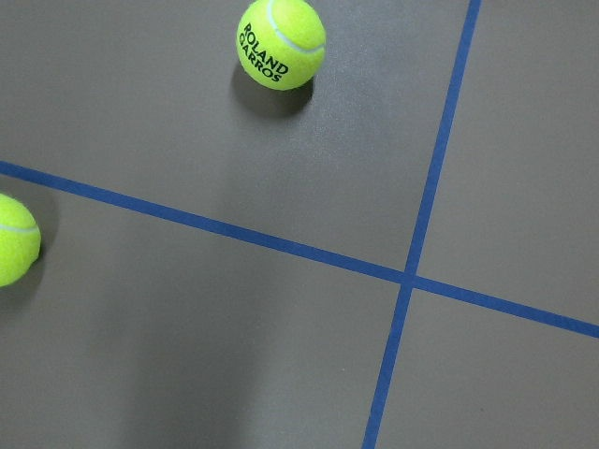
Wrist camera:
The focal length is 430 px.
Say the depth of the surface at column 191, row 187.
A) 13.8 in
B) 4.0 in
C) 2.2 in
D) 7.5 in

A

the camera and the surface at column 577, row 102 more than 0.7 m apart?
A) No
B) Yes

A

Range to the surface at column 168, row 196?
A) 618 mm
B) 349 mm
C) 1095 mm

B

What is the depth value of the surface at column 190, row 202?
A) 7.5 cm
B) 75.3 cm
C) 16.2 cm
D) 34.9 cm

D

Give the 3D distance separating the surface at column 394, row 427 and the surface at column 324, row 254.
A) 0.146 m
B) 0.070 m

A

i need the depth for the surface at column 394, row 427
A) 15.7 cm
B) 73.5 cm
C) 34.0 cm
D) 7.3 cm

C

